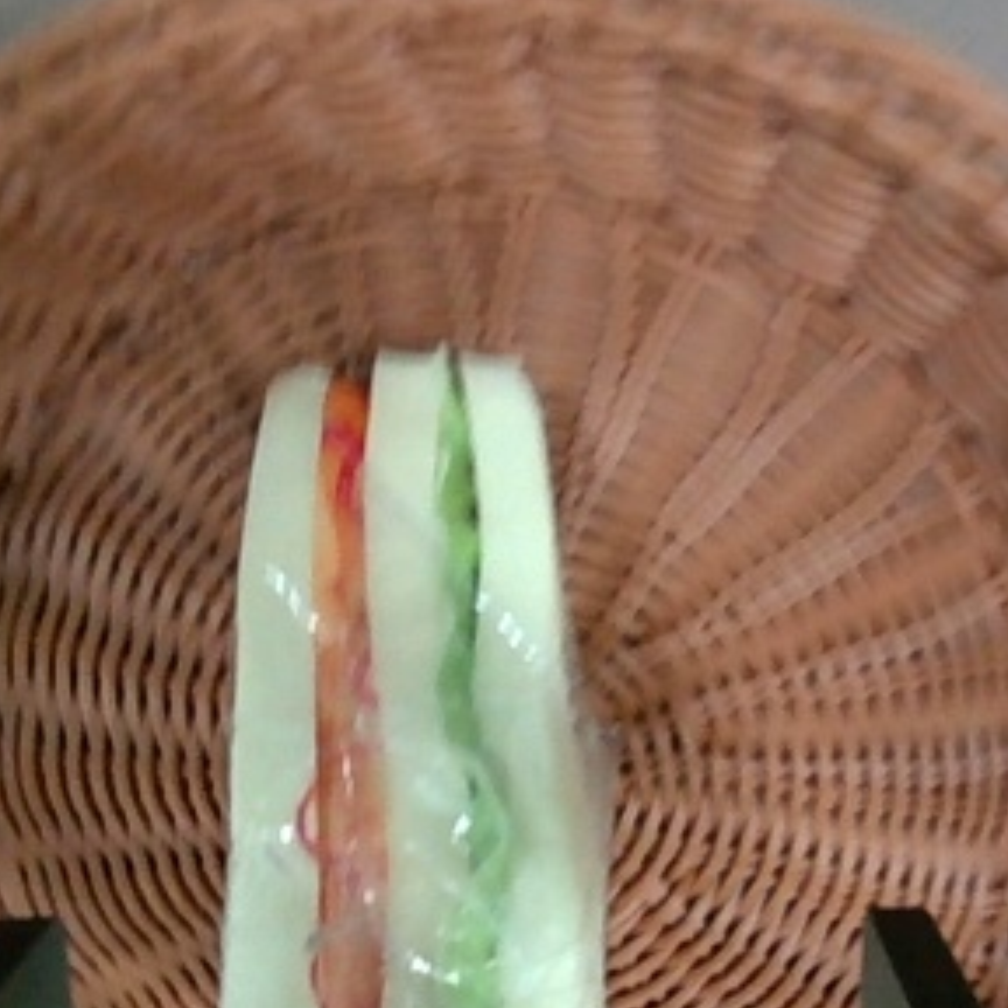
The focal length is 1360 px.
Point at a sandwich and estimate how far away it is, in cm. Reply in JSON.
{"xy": [414, 883], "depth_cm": 19.9}
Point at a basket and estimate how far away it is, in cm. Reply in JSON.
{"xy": [950, 589], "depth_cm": 26.0}
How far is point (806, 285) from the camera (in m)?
0.250
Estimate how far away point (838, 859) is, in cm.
26.7
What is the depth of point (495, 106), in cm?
22.8
